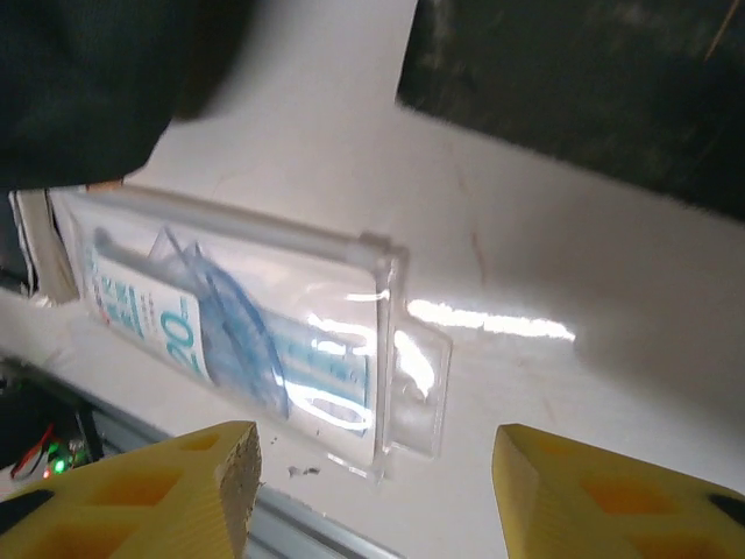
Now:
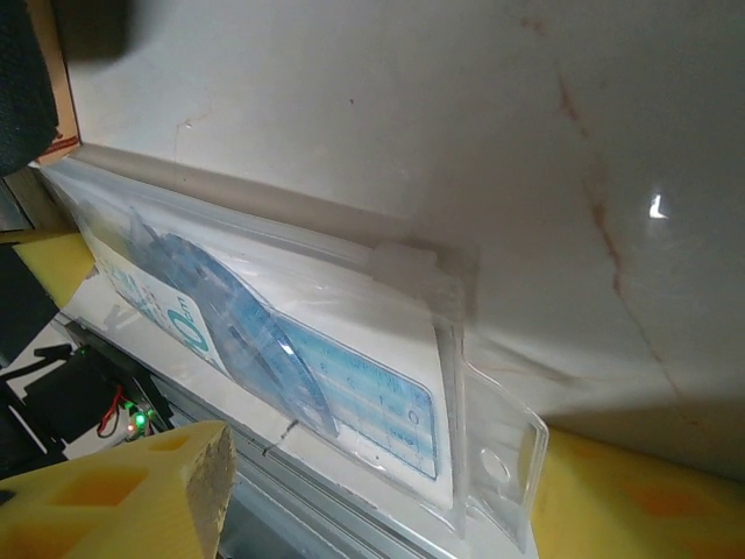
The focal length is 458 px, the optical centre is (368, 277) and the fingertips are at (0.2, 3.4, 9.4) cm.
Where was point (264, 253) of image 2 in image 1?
[265, 253]
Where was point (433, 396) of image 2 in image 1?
[369, 354]
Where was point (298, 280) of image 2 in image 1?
[286, 273]
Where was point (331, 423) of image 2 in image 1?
[285, 406]
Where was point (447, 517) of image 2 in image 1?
[368, 471]
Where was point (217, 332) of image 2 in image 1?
[207, 326]
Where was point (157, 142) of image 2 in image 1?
[201, 185]
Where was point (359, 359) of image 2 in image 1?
[321, 332]
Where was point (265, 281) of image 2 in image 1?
[259, 278]
